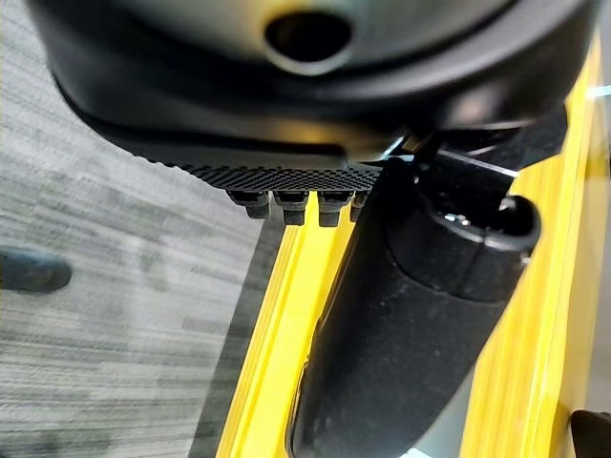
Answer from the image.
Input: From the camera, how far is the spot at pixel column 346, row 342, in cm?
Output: 8.8 centimetres
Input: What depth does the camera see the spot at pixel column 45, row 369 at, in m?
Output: 0.479 metres
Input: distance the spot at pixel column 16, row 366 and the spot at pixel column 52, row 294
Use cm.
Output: 12.2 centimetres
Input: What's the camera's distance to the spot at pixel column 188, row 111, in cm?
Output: 5.5 centimetres
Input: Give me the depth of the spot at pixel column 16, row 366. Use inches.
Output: 17.9 inches
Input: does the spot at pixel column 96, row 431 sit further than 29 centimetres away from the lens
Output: yes
